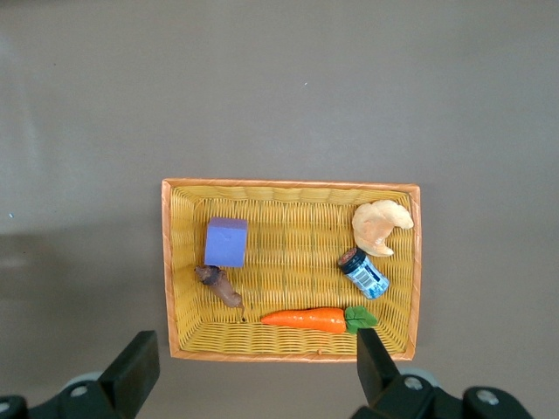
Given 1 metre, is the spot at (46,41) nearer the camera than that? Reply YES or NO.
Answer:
YES
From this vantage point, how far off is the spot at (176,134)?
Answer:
approximately 0.561 metres
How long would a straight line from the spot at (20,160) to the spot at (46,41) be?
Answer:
approximately 0.198 metres
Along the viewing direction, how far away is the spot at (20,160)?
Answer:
approximately 0.558 metres
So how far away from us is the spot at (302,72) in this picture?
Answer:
approximately 0.557 metres
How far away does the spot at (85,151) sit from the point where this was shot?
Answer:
approximately 0.560 metres
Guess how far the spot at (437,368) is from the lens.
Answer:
approximately 0.611 metres
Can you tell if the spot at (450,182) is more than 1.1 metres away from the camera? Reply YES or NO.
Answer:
NO
